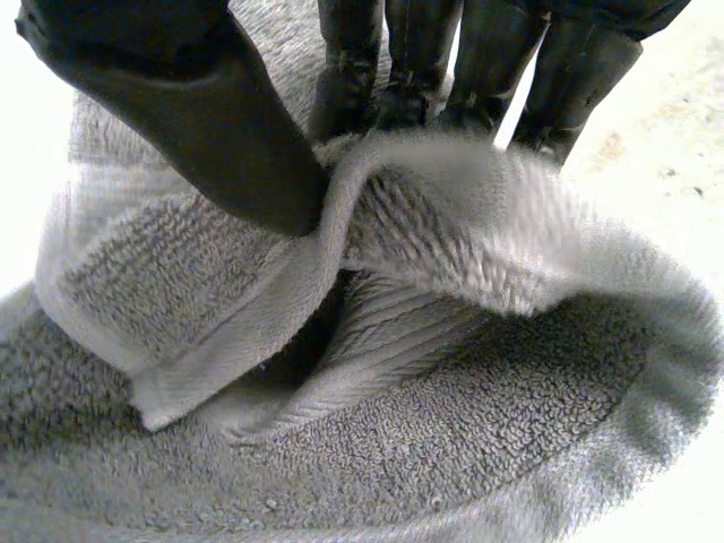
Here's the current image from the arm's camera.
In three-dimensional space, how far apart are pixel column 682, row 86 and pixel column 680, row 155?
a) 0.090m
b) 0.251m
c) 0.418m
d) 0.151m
a)

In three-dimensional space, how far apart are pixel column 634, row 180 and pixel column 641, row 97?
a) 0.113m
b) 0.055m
a)

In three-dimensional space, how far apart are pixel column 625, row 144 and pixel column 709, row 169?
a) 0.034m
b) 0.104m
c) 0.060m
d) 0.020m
b)

